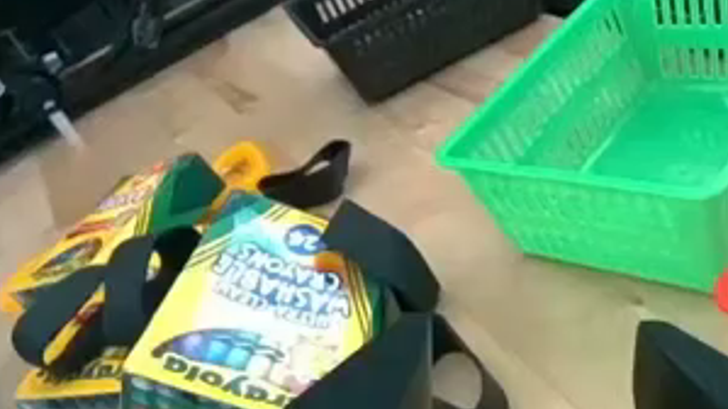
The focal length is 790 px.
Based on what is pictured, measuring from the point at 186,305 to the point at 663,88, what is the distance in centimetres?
27.4

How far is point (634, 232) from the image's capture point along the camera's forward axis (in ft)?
0.944

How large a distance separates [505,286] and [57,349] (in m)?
0.194

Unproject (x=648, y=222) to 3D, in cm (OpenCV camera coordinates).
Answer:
(10.3, 0.7, 27.6)

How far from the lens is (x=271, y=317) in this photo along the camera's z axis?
0.993ft

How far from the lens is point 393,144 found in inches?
20.12

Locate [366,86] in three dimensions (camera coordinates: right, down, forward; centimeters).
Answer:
(0.3, -8.2, 55.5)

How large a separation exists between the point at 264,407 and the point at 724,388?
0.210 m

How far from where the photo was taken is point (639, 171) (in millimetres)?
379

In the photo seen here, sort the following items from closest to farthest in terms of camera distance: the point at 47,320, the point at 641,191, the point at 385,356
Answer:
the point at 385,356 < the point at 641,191 < the point at 47,320

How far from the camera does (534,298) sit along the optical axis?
34.0 centimetres

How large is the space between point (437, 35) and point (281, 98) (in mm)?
152

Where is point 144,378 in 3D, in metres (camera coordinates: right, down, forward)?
(-0.074, 0.059, 0.277)

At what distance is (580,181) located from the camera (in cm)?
28.1

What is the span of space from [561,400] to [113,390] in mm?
171

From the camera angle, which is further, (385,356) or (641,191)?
(641,191)

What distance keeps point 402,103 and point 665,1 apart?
21.3 centimetres

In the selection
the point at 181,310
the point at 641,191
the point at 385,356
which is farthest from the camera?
the point at 181,310

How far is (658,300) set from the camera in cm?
30.6

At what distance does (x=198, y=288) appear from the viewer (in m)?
0.309

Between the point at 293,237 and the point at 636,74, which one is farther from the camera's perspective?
the point at 636,74

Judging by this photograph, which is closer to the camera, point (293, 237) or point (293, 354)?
point (293, 354)

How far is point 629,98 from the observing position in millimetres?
414
